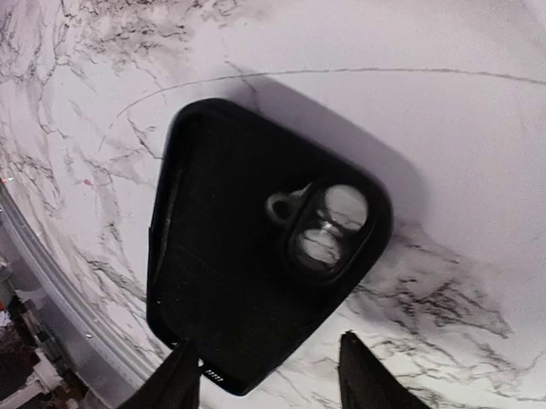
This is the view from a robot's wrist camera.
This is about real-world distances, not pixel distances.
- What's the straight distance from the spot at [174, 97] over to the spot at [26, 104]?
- 18.4 cm
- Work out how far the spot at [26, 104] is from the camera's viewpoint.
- 18.0 cm
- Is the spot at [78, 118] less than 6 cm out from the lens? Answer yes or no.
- no
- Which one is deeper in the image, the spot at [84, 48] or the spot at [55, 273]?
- the spot at [55, 273]
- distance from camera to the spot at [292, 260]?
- 10.5 cm
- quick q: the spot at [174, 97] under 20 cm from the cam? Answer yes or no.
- yes
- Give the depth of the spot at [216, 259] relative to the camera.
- 12.0 cm
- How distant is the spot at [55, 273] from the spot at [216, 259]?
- 26.6 cm
